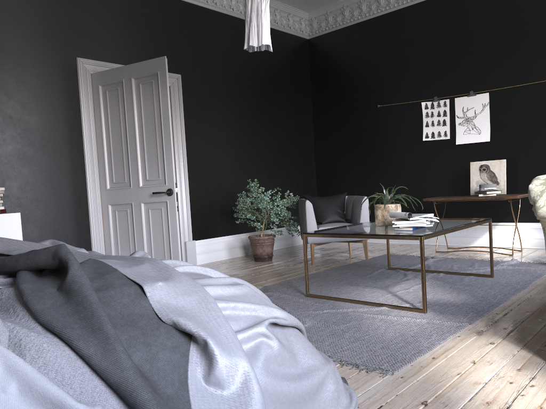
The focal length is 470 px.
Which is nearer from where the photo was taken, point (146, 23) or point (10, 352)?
point (10, 352)

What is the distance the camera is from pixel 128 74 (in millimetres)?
5062

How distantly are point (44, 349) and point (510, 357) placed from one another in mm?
2267

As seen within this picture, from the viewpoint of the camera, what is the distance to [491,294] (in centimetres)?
378

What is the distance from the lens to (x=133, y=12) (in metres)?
5.72

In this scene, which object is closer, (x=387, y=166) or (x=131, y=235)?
(x=131, y=235)

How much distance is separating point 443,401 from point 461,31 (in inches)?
229

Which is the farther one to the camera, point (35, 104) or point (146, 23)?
point (146, 23)

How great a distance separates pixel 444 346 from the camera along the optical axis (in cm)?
270

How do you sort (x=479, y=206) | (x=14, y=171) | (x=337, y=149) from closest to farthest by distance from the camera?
(x=14, y=171) → (x=479, y=206) → (x=337, y=149)

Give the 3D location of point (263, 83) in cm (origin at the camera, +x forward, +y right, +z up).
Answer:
(738, -15, 204)

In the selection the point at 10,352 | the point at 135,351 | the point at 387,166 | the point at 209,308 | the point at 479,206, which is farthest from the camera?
the point at 387,166

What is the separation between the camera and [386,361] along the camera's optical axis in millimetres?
2508

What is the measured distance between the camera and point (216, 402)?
1.30 metres

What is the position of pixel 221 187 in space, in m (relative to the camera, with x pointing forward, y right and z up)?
(6.72, -0.73, 0.37)

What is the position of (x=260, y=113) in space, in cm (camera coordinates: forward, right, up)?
(732, -19, 156)

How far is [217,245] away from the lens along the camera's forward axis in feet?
21.8

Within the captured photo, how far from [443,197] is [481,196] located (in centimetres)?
50

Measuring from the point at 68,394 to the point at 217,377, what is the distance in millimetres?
393

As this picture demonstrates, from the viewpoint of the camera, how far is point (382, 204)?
4.35 meters

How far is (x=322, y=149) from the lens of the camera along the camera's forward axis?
8.19 meters

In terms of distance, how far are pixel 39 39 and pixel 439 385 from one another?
495cm

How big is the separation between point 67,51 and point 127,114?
945 millimetres
